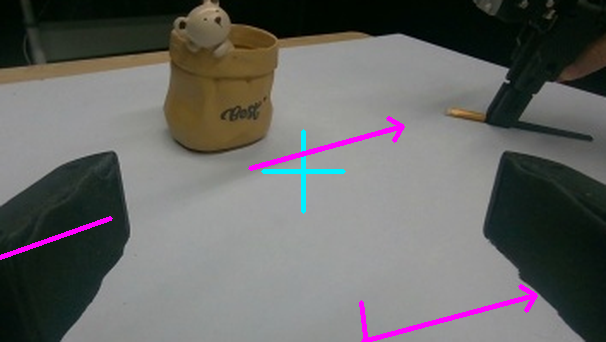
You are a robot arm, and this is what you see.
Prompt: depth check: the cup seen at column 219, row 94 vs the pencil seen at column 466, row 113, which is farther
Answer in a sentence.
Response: Comparing the pencil seen at column 466, row 113 and the cup seen at column 219, row 94, the more distant object is the pencil.

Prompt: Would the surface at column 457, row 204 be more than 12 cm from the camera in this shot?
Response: Yes.

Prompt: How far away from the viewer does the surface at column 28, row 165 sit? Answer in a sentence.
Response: The surface at column 28, row 165 appears at a camera distance of 23.9 cm.

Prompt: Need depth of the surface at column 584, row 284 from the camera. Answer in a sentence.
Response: The distance from the camera to the surface at column 584, row 284 comes out to 6.7 cm.

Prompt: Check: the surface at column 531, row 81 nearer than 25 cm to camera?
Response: No.

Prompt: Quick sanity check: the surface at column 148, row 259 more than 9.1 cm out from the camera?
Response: Yes.

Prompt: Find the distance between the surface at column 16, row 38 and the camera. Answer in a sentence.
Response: The surface at column 16, row 38 lies at roughly 153.9 cm from the camera.

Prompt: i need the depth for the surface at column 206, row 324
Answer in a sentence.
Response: From the viewpoint of this photo, the surface at column 206, row 324 is 16.3 cm away.

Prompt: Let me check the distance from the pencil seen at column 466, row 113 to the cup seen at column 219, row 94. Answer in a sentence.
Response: The distance separating the pencil seen at column 466, row 113 and the cup seen at column 219, row 94 is roughly 27.7 cm.

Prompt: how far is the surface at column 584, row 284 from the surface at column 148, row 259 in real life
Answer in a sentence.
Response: The surface at column 148, row 259 and the surface at column 584, row 284 sit about 18.0 cm from each other.

